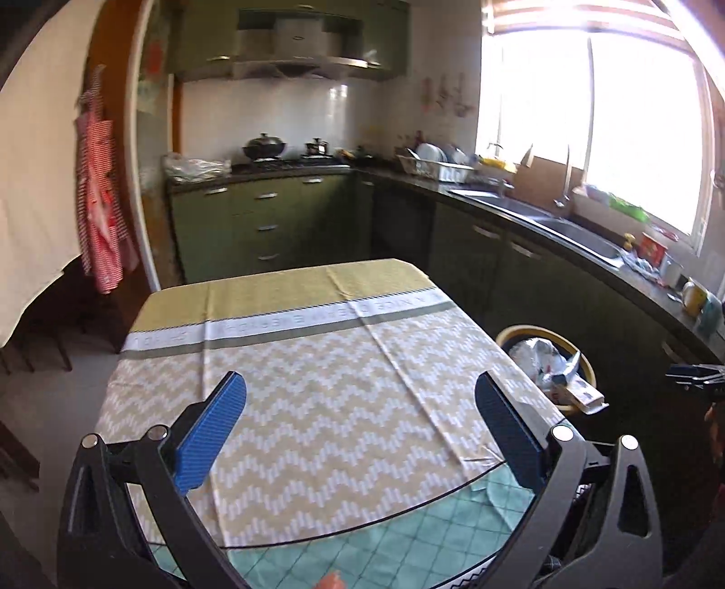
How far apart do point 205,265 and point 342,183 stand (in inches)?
44.11

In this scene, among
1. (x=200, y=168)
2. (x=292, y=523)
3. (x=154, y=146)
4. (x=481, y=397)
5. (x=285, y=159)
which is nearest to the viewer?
(x=481, y=397)

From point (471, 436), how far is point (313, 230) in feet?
6.07

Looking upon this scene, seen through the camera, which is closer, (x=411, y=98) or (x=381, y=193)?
(x=381, y=193)

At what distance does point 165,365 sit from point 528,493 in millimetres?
475

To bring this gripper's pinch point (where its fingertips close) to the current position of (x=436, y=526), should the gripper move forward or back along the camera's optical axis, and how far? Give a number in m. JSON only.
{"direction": "forward", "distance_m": 0.046}

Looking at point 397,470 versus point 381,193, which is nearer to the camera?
point 397,470

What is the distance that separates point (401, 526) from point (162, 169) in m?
1.93

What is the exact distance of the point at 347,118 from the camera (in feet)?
6.77

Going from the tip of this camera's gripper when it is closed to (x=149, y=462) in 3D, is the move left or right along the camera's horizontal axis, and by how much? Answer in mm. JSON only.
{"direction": "left", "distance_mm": 57}

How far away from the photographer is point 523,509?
0.576 ft

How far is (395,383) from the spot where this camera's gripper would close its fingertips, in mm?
217

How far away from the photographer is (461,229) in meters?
1.04

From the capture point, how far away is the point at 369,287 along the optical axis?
531 millimetres

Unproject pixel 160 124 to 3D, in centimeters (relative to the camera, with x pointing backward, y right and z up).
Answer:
(-110.7, -120.2, 104.1)

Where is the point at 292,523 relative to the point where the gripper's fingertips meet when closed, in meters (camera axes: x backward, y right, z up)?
(-0.046, -0.057, -0.161)

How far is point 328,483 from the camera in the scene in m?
0.22

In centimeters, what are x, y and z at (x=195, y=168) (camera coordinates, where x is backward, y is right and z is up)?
(-138.8, -102.6, 80.2)

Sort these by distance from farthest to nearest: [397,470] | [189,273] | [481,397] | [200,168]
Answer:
[189,273] → [200,168] → [397,470] → [481,397]

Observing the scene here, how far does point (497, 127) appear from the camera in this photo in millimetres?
1414

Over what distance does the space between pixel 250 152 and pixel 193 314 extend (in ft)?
5.53

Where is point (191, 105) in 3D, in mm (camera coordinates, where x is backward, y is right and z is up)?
(-1475, -1300, 1479)

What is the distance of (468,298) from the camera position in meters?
1.09

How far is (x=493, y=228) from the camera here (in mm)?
887

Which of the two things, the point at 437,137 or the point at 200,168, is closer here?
the point at 200,168

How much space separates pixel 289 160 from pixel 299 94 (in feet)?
1.93

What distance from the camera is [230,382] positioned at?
3.79 inches
